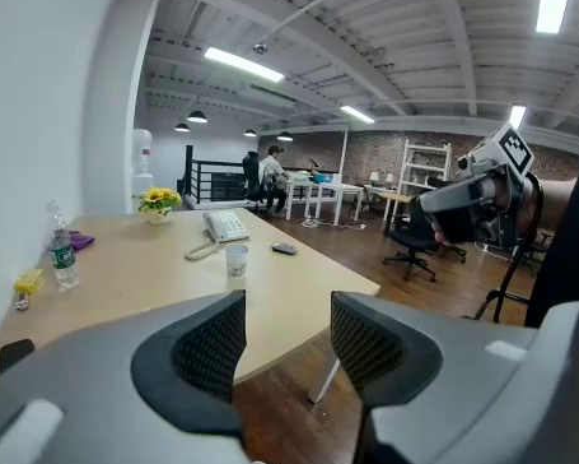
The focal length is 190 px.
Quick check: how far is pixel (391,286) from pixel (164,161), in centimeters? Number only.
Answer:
591
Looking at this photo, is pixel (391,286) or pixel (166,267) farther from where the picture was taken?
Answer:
pixel (391,286)
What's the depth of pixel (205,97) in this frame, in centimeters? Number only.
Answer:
387
